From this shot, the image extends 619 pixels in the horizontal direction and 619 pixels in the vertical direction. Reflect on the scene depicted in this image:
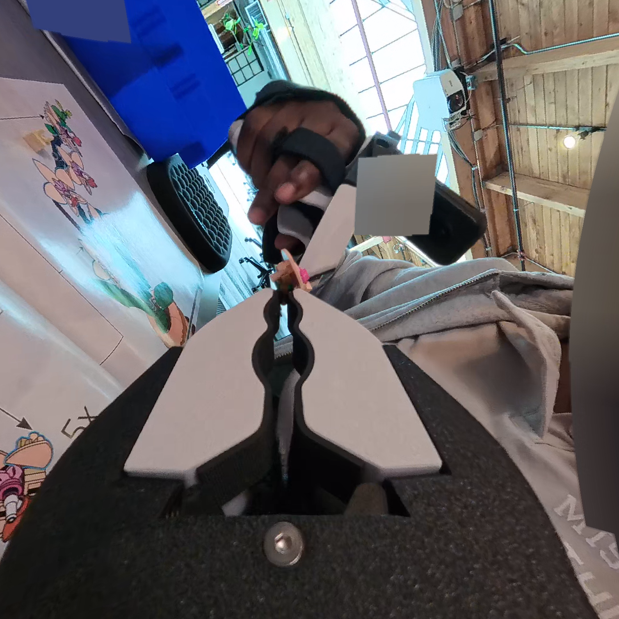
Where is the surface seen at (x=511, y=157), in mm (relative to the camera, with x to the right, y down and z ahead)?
(2057, -1562, 3672)

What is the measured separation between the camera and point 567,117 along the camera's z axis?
10.698 ft

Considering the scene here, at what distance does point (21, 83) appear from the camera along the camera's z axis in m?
0.180

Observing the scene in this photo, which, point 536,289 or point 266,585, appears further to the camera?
point 536,289

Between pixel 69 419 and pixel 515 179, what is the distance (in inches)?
193.25

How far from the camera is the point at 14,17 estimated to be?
207 mm

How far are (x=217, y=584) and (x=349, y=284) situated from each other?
0.351m

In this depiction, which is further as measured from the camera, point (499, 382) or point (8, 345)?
point (499, 382)

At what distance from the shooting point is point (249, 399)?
0.078m

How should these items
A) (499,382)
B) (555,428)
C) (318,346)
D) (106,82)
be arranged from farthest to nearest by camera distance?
(106,82), (499,382), (555,428), (318,346)

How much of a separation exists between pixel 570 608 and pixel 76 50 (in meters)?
0.387

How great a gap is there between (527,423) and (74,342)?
250 mm

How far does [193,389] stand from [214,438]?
0.052 ft

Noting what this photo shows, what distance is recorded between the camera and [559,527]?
16.9 centimetres

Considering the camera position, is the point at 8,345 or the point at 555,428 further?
the point at 555,428

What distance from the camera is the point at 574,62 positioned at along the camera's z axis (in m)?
2.724

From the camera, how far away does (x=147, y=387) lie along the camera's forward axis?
7.9 centimetres

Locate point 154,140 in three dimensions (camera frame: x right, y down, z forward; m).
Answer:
(-0.148, -0.157, 0.302)

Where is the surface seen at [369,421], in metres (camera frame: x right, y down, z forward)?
(0.012, 0.025, 0.074)

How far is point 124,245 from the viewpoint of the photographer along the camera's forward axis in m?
0.204

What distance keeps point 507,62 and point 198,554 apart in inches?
170.12

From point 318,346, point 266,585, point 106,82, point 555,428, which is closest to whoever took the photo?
point 266,585

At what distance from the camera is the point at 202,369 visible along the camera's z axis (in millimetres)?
85
